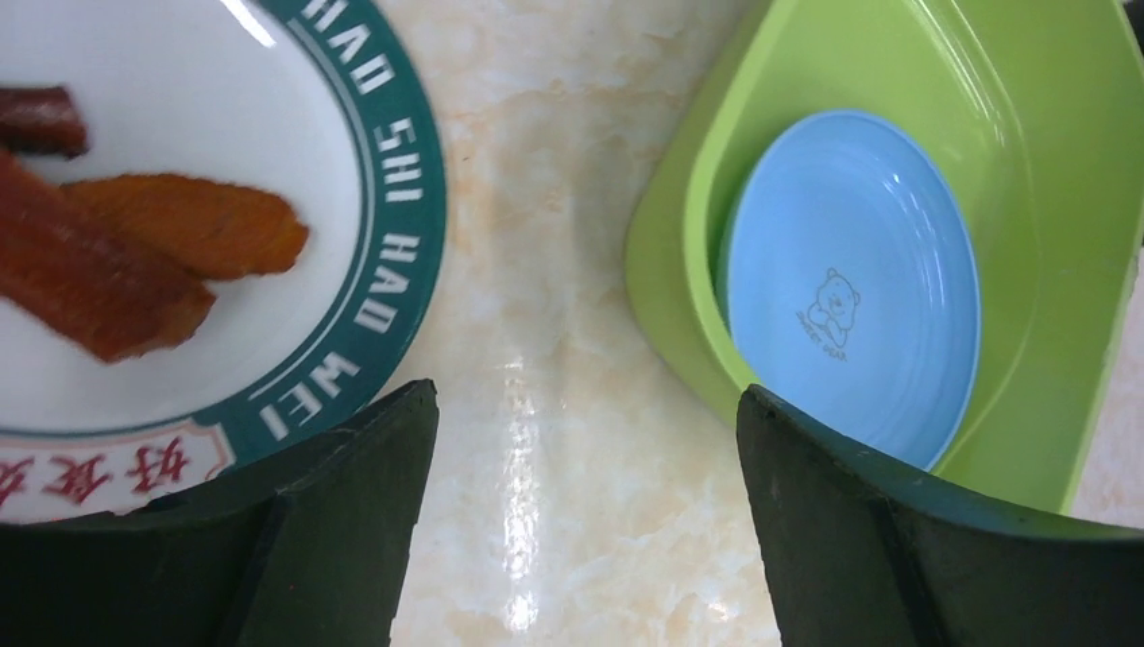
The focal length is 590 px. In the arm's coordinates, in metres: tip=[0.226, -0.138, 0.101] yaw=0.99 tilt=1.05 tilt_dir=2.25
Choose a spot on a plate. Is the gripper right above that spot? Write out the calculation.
Plate: pixel (259, 95)
Going straight down, the gripper lands at: (472, 393)
Error right in the picture: about -0.078 m
Error up in the picture: about 0.099 m
Picture right, in the arm's axes = (cos(yaw), sin(yaw)) = (cos(0.99), sin(0.99)) = (0.549, 0.836)
Picture up, in the arm's axes = (-sin(yaw), cos(yaw)) = (-0.836, 0.549)
Move = error right * picture right + error up * picture up = -0.078 * (0.549, 0.836) + 0.099 * (-0.836, 0.549) = (-0.126, -0.011) m
New position = tip + move = (0.226, -0.138) + (-0.126, -0.011) = (0.100, -0.149) m
Distance to move = sqrt((-0.126)^2 + (-0.011)^2) = 0.126 m
Lined up (within 0.02 m)? 0.126 >= 0.02, so no
